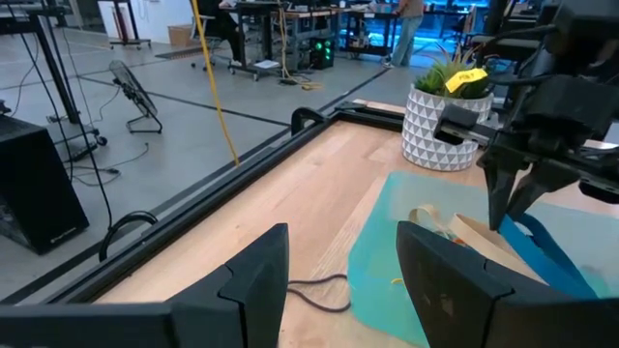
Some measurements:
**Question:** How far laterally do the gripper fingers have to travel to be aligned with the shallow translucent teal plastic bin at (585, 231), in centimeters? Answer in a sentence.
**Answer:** The left/right displacement of the shallow translucent teal plastic bin at (585, 231) relative to the tool tip is 27.5 cm right.

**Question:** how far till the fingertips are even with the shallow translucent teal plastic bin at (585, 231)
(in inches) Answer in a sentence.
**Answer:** The fingertips would draw level with the shallow translucent teal plastic bin at (585, 231) after a forward move of 7.5 in.

